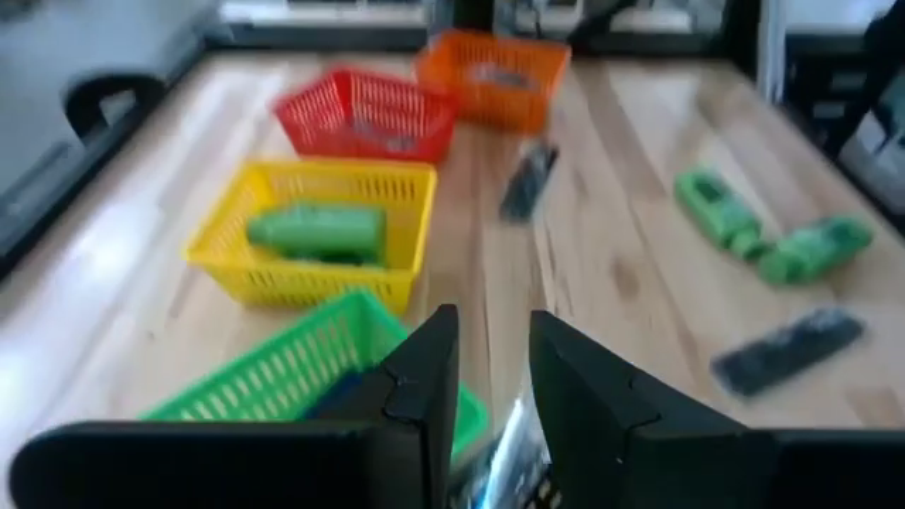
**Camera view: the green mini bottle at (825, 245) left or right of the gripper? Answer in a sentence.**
To line up with the green mini bottle at (825, 245), the gripper must shift right.

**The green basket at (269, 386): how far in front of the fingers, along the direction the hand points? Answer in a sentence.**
The fingertips would come level with the green basket after a forward move of 14.7cm.

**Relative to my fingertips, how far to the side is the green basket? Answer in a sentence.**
Relative to the jaws, the side-to-side position of the green basket is 12.9cm to the left.

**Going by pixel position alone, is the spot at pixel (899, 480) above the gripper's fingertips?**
No.

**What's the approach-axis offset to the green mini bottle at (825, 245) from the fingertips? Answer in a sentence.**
Projected onto the approach axis, the distance from the fingertips to the green mini bottle at (825, 245) comes to 28.4cm.

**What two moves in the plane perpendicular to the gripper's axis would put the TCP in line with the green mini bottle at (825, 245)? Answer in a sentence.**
To line the gripper up with the green mini bottle at (825, 245) in its own frame, it should move 31.4cm to the right and 6.8cm down.

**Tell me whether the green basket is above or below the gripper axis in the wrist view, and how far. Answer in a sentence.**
In the tool frame, the green basket's up/down displacement from the approach line is 11.9cm down.

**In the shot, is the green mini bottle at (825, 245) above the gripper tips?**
Yes.

